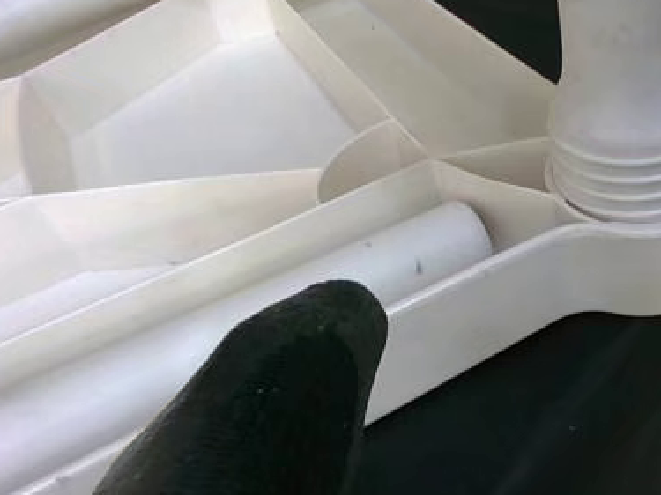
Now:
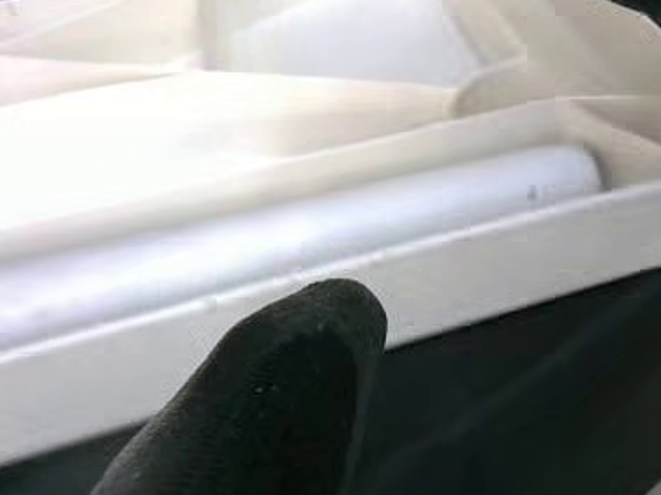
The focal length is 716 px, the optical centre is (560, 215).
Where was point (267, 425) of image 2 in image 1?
on the gripper
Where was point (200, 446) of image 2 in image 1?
on the gripper
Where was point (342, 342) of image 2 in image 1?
on the gripper
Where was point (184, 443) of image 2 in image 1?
on the gripper
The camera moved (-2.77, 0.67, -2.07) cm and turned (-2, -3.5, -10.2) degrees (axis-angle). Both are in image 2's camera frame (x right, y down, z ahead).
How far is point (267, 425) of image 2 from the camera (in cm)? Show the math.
Same point in image 1: it moves with the camera, so can't triangulate
Depth ≈ 6.7 cm
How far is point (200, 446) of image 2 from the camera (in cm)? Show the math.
Same point in image 1: it moves with the camera, so can't triangulate
Depth ≈ 6.2 cm
